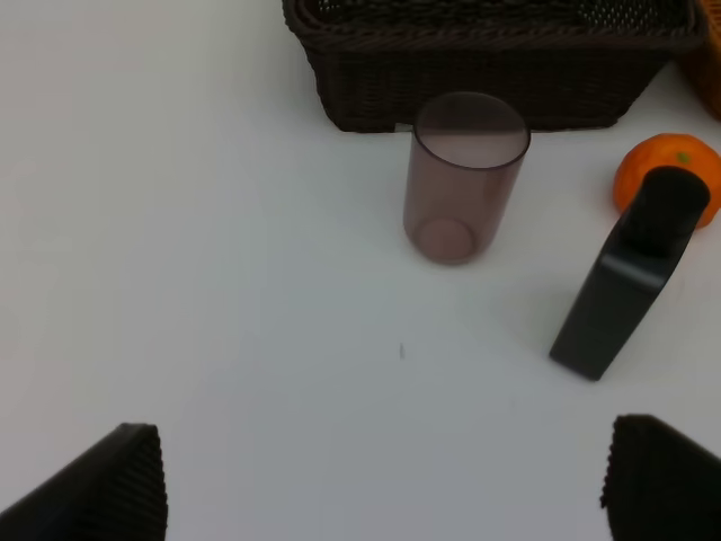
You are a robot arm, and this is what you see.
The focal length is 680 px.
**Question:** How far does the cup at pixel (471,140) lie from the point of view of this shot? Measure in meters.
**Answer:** 0.407 m.

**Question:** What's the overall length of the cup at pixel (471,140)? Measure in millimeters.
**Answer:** 110 mm.

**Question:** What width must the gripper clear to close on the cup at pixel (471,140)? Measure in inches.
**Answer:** 2.5 in.

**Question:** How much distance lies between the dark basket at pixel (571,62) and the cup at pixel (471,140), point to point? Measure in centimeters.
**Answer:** 11.3 cm.

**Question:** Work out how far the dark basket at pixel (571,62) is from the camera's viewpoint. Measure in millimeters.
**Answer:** 464 mm.

